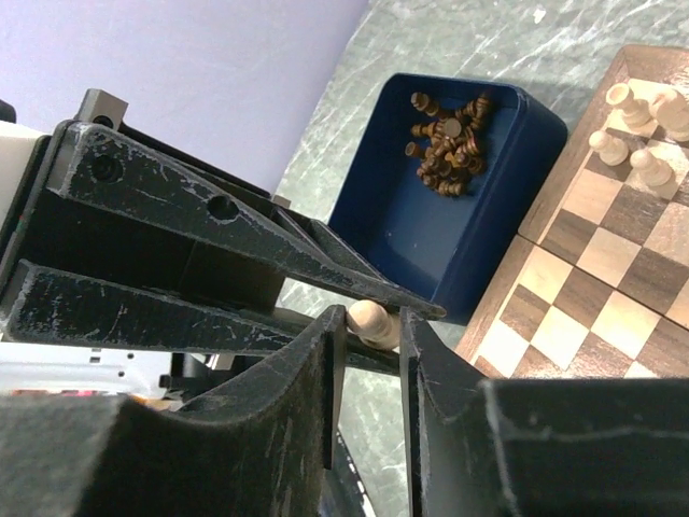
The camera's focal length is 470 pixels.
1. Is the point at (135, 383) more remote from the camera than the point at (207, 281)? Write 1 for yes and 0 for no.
1
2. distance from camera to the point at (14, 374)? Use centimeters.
Roughly 43.0 cm.
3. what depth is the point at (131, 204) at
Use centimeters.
Roughly 14.0 cm.
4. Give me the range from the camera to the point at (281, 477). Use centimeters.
Roughly 6.2 cm.
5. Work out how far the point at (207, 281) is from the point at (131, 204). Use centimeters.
Roughly 4.7 cm.
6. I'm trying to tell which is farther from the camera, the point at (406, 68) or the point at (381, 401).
The point at (406, 68).
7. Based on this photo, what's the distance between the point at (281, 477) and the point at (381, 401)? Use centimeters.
Roughly 40.3 cm.
